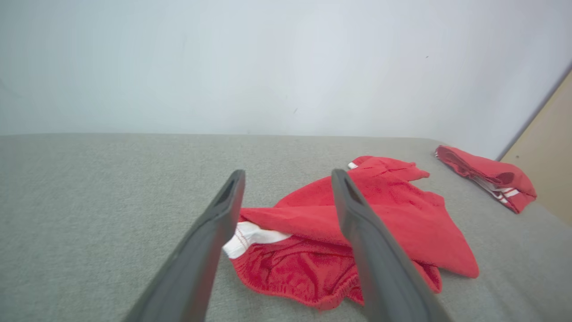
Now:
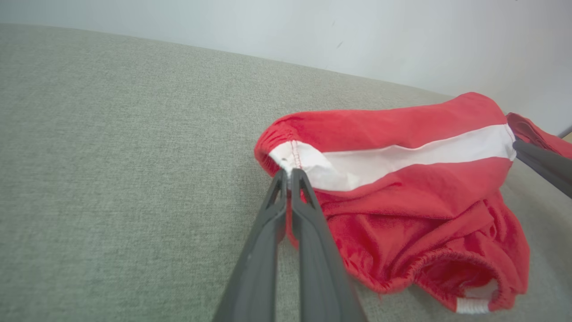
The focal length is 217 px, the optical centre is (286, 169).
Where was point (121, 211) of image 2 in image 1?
[126, 283]
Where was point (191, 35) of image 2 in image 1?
[169, 120]
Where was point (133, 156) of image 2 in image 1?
[132, 239]
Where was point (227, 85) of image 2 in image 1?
[201, 167]
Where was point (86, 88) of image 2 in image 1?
[88, 188]
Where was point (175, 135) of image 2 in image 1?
[162, 216]
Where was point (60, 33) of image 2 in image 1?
[60, 141]
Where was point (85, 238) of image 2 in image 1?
[101, 309]
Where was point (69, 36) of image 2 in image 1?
[68, 143]
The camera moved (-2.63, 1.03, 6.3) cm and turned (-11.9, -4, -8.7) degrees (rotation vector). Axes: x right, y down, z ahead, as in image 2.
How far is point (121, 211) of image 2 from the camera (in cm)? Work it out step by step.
Same point in image 1: (126, 283)
Lens distortion: too large to triangulate
Estimated depth ≈ 12.9 cm
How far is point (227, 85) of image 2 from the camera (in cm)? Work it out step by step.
Same point in image 1: (201, 167)
Lens distortion: small
Without the rotation = (201, 167) rotated by (11.9, 4, 8.7) degrees = (221, 110)
Shift in y = 110 − 85 = 25 px
Pixels from centre = 110 − 169 = -59 px
Depth = (focal length × move down − pixels from centre × move ahead) / shift = (217 × 1.03 − (-59) × 6.3) / 25 = (223.51 − (-371.7)) / 25 = 595.21 / 25 = 23.8 cm
